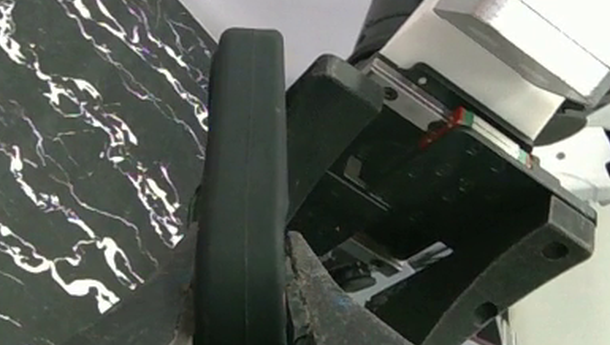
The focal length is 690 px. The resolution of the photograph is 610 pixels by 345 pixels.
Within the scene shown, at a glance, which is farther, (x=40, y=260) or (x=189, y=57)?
(x=189, y=57)

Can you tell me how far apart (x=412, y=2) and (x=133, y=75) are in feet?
1.398

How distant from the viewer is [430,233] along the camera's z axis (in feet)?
0.826

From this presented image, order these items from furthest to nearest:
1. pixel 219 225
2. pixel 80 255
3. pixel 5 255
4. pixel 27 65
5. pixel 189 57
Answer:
1. pixel 189 57
2. pixel 27 65
3. pixel 80 255
4. pixel 5 255
5. pixel 219 225

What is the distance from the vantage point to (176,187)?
63.5 cm

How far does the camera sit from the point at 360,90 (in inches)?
7.91

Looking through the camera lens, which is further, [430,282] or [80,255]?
[80,255]

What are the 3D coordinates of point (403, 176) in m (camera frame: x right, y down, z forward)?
(0.033, 0.001, 0.235)

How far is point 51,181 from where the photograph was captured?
0.520 metres

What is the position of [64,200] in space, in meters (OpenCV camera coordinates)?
(-0.188, 0.021, 0.524)

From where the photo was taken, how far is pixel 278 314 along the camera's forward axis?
0.088 meters

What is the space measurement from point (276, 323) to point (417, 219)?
166 mm

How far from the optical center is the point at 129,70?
64.8cm

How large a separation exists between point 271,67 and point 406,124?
0.363 ft

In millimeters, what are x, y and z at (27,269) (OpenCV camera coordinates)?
(-196, 69, 473)

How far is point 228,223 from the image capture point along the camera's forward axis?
0.094 meters

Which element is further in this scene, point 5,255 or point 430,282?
point 5,255

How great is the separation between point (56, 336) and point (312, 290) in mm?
418

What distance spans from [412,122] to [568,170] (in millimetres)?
357

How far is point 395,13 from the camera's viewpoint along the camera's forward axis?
11.10 inches

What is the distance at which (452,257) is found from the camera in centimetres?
24.5

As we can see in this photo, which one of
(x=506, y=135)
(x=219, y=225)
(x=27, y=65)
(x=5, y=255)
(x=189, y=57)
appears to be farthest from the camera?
(x=189, y=57)

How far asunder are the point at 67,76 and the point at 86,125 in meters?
0.047
